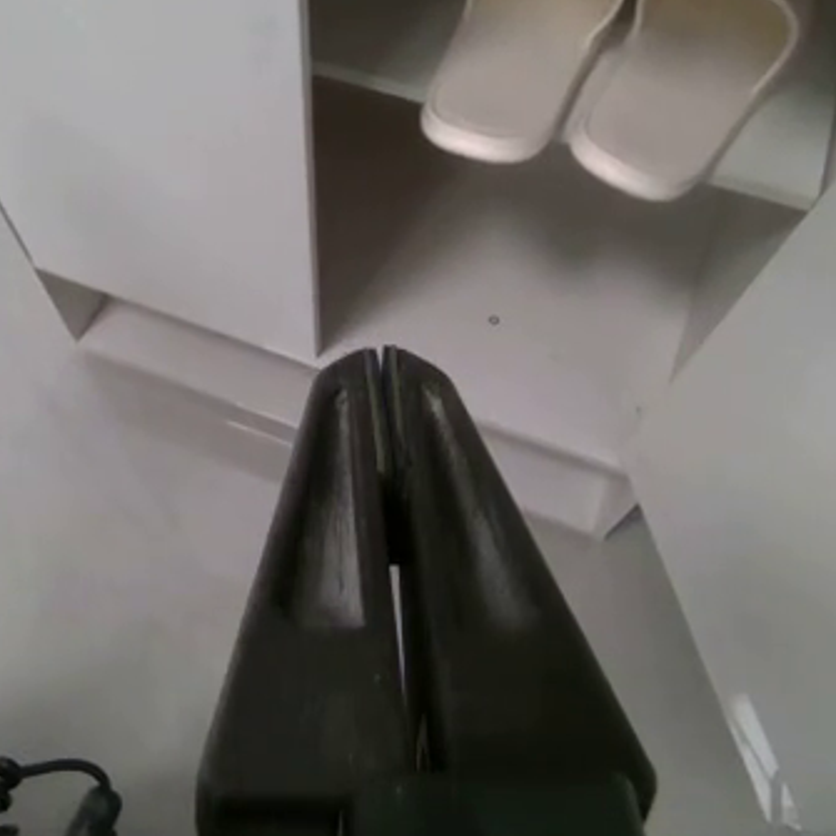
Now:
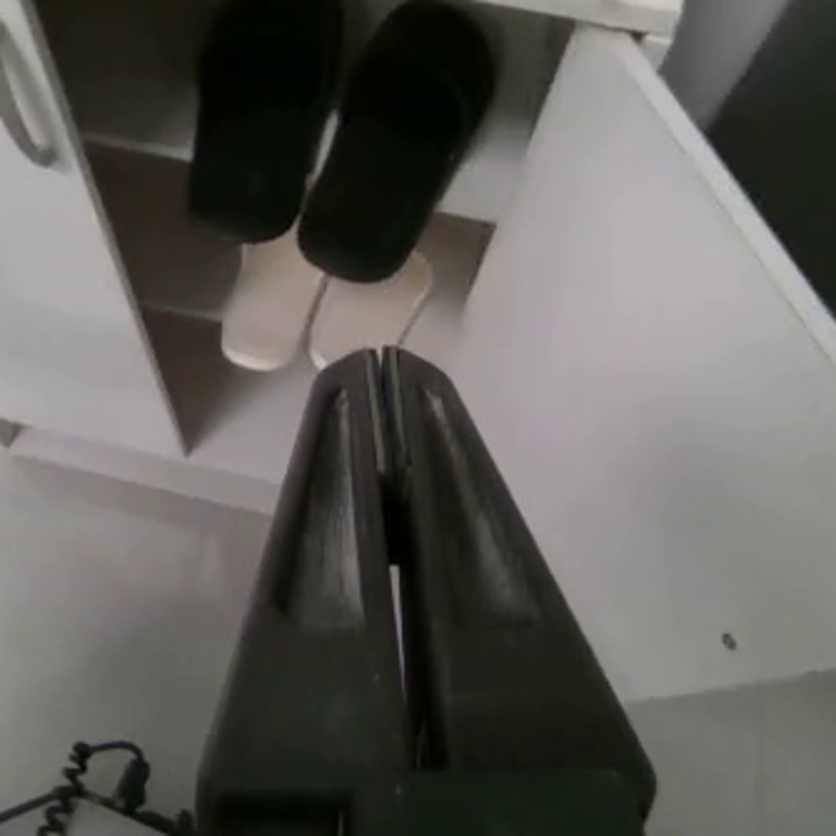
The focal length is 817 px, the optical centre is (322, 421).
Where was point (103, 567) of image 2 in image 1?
[167, 506]
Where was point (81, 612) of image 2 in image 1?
[130, 561]
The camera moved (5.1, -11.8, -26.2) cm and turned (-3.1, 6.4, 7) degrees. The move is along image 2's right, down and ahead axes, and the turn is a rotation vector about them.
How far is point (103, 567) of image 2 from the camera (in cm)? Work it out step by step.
Same point in image 1: (167, 506)
Lens distortion: small
With the camera's turn undone = (167, 506) rotated by (3.1, -6.4, -7) degrees = (80, 488)
Parallax in y = 488 - 567 = -79 px
Pixels from centre = 488 - 421 = 67 px
Depth = (focal length · move down - pixels from centre · move ahead) / parallax = (817 · (-11.8) - 67 · (-26.2)) / (-79) = (-9640.6 - (-1755.4)) / (-79) = -7885.2 / (-79) = 99.8 cm
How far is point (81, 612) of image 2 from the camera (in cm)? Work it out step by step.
Same point in image 1: (130, 561)
Lens distortion: small
With the camera's turn undone = (130, 561) rotated by (3.1, -6.4, -7) degrees = (50, 548)
Parallax in y = 548 - 612 = -64 px
Pixels from centre = 548 - 421 = 127 px
Depth = (focal length · move down - pixels from centre · move ahead) / parallax = (817 · (-11.8) - 127 · (-26.2)) / (-64) = (-9640.6 - (-3327.4)) / (-64) = -6313.2 / (-64) = 98.6 cm
